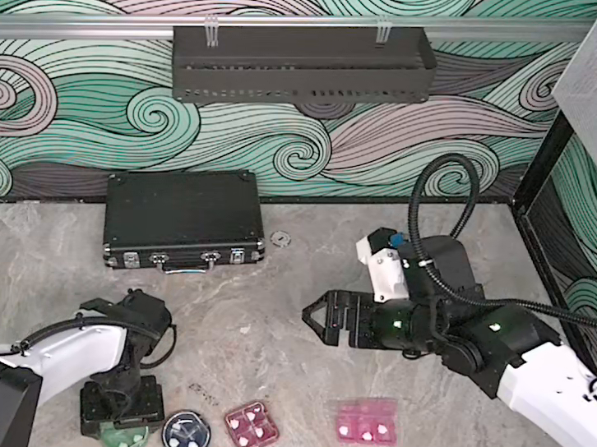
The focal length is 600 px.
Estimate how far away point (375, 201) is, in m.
1.259
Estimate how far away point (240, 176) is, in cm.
120.4
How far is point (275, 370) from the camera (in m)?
0.990
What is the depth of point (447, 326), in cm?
59.7
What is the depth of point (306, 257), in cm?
114.4
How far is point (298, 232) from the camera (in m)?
1.188
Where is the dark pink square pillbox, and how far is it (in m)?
(251, 426), 0.910 m
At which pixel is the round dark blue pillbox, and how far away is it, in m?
(185, 434), 0.901 m
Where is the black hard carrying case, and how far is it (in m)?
(194, 223), 1.131 m
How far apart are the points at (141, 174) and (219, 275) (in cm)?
27.2
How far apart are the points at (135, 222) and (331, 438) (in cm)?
52.8
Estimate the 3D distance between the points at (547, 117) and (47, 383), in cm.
105.1
